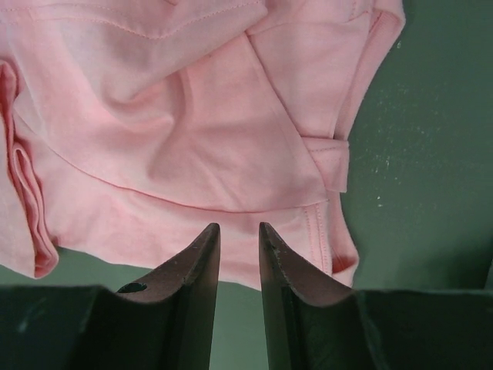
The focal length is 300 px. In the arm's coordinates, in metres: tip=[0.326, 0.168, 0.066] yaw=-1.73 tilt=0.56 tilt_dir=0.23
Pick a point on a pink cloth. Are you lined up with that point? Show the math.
Pink cloth: pixel (159, 119)
Going straight down, the gripper lands at: (253, 201)
Offset right in the picture ≈ -0.053 m
Offset up in the picture ≈ 0.047 m
Picture right, in the arm's axes = (cos(yaw), sin(yaw)) = (cos(-1.73), sin(-1.73)) = (-0.159, -0.987)
Picture up, in the arm's axes = (-sin(yaw), cos(yaw)) = (0.987, -0.159)
Move = offset right × picture right + offset up × picture up = -0.053 × (-0.159, -0.987) + 0.047 × (0.987, -0.159) = (0.055, 0.045) m
Target = tip + move = (0.326, 0.168) + (0.055, 0.045) = (0.381, 0.213) m
Distance to move = √(0.055² + 0.045²) = 0.071 m
Lined up (within 0.02 m)? 0.071 ≥ 0.02, so no
